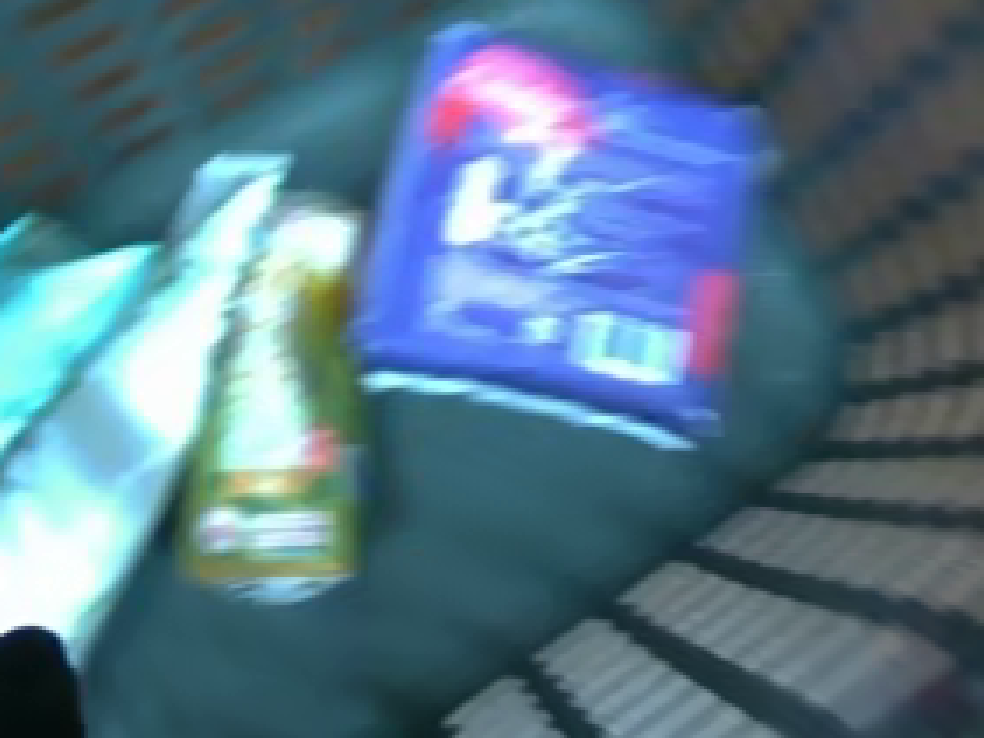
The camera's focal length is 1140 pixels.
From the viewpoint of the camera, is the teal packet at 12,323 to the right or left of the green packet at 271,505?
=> left
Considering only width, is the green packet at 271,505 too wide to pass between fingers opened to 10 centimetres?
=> no
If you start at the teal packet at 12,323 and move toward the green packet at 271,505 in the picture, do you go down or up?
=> down
